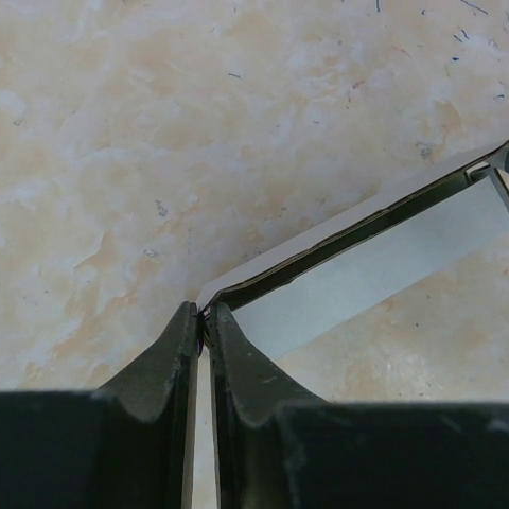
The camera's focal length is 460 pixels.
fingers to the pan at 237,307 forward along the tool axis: Not in the image.
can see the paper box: Yep.
